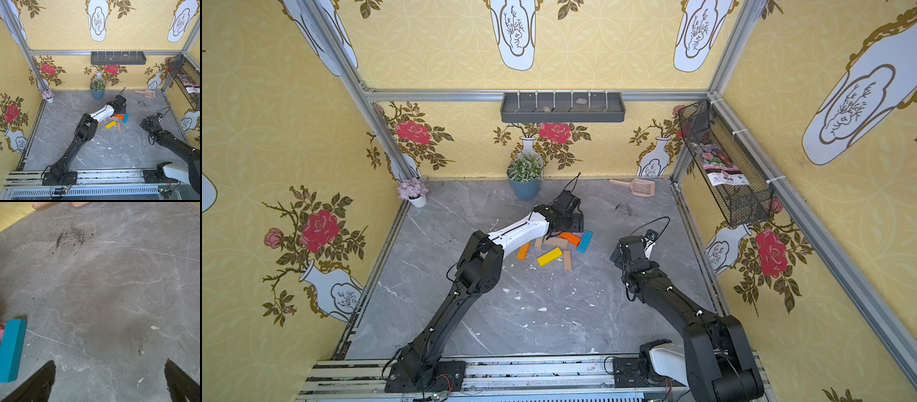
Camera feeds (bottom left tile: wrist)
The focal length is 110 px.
fingertips to the blue block at pixel <10, 351> (mm): 182
